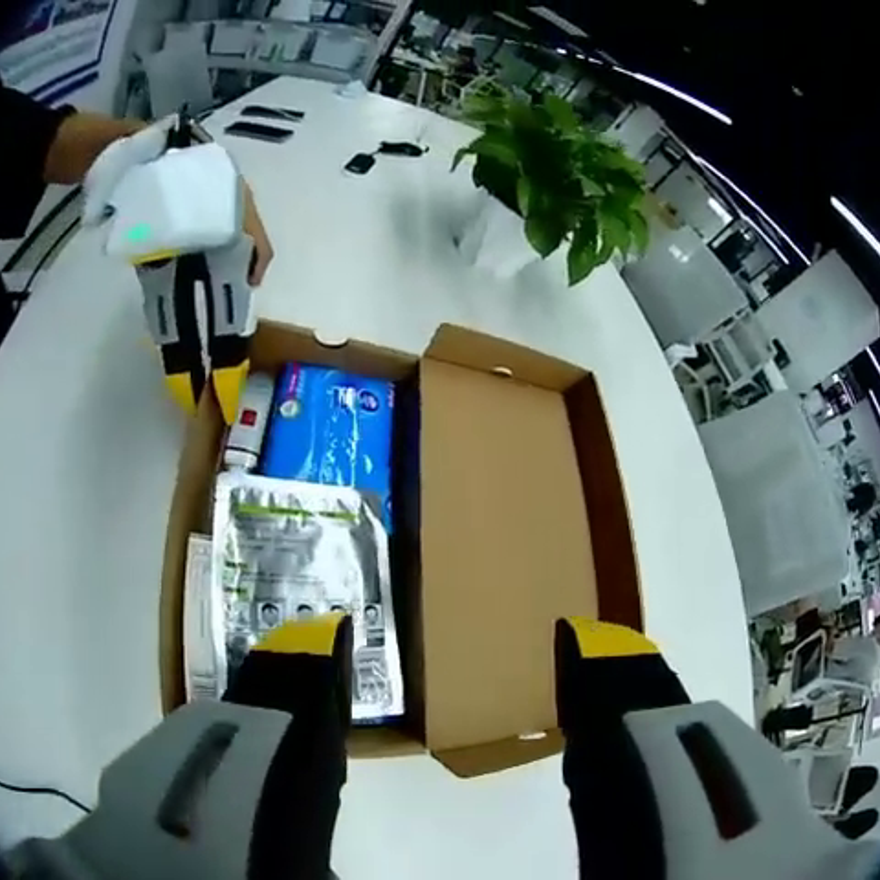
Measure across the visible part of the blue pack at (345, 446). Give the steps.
True size ~ 9.6 cm
Edges: (269, 430), (389, 456)
Size in pixels = sqrt((389 - 269)**2 + (456 - 430)**2) = 123 px
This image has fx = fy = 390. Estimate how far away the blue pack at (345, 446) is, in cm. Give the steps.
Distance from the camera = focal length * true size / size in pixels = 390 * 9.6 / 123 = 30.4 cm
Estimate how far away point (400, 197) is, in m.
0.625
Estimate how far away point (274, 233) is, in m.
0.442
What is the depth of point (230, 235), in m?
0.165
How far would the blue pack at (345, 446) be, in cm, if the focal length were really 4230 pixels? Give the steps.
Distance from the camera = focal length * true size / size in pixels = 4230 * 9.6 / 123 = 330.1 cm
